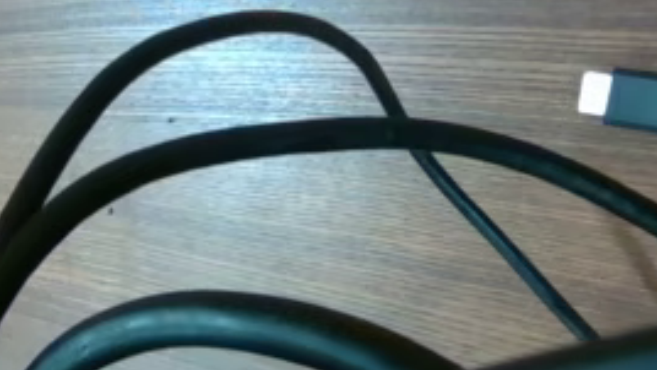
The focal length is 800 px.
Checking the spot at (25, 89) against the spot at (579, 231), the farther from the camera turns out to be the spot at (25, 89).
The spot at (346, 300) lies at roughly 35.0 centimeters from the camera.
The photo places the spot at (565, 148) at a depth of 30.9 centimeters.
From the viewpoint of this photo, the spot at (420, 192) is 33.4 centimeters away.
